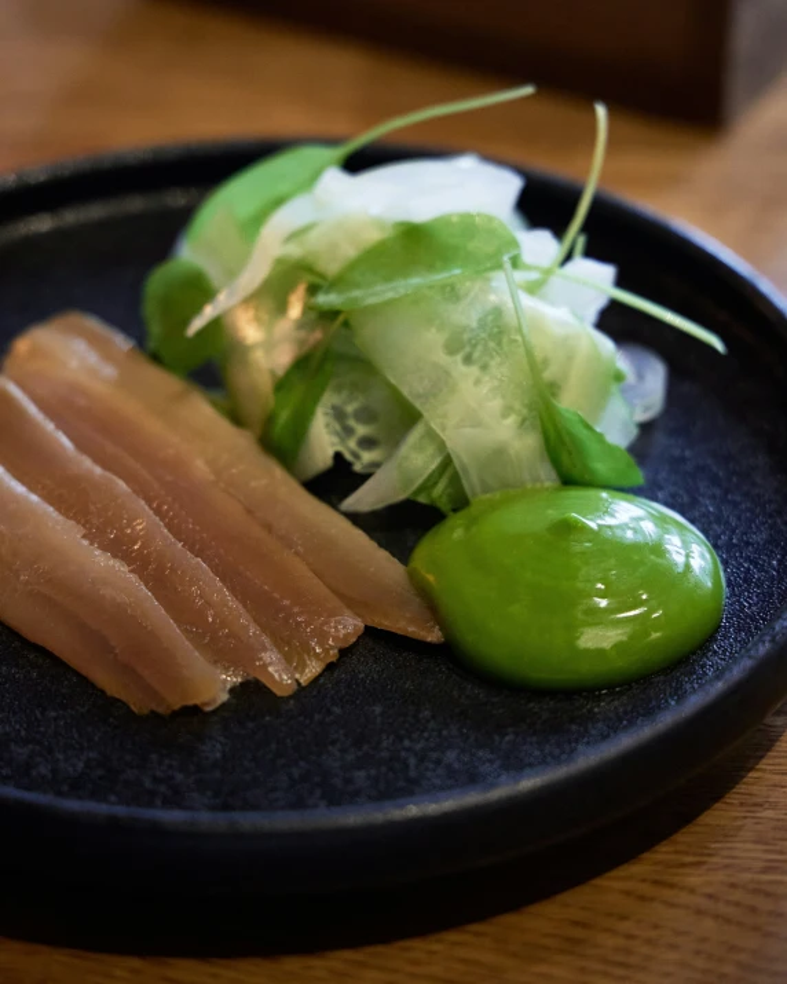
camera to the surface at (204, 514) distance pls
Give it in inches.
10.3 inches
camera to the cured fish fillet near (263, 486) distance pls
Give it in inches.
10.5 inches
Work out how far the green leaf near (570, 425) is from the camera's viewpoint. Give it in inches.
10.1 inches
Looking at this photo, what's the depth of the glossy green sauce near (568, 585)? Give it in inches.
9.3 inches
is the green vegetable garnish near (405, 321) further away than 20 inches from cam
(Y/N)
N
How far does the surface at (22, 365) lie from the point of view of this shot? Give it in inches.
11.4 inches
